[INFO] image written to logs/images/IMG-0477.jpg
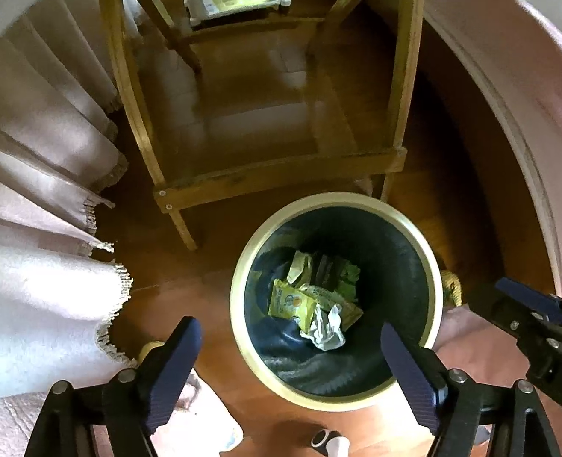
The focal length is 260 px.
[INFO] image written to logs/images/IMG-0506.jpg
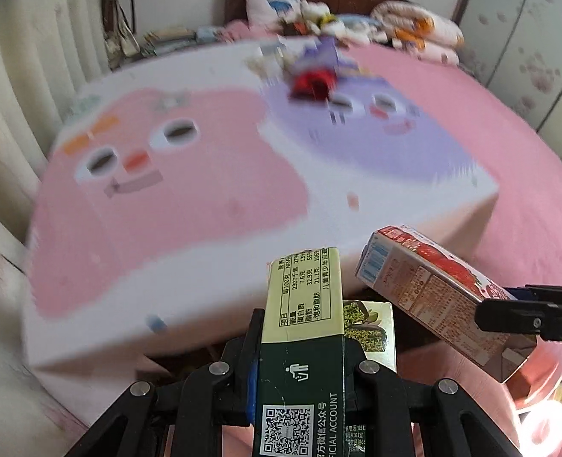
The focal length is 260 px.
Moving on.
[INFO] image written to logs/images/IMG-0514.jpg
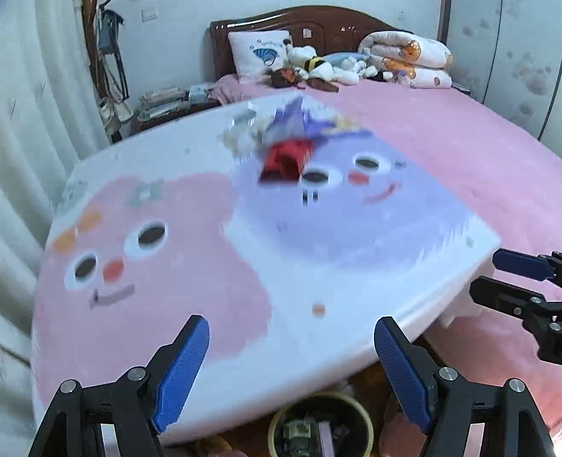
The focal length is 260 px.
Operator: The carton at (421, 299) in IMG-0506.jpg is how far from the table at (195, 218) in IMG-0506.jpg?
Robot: Straight line: 7.1 inches.
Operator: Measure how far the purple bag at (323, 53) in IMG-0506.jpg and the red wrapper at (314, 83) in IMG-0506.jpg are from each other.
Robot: I get 2.6 inches.
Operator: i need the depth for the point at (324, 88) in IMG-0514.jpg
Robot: 46.5 inches from the camera.
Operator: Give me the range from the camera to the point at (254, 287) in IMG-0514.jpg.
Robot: Looks like 10.2 inches.
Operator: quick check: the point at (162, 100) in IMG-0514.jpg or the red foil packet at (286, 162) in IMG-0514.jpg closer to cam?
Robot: The red foil packet at (286, 162) in IMG-0514.jpg is closest.
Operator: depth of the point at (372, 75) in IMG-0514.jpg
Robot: Maybe 56.6 inches.
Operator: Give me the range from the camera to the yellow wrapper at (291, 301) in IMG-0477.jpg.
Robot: Depth: 16.7 inches.
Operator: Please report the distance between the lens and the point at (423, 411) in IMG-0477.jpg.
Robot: Estimated at 2.4 inches.
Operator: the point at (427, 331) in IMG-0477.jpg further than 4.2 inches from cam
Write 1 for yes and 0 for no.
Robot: 1
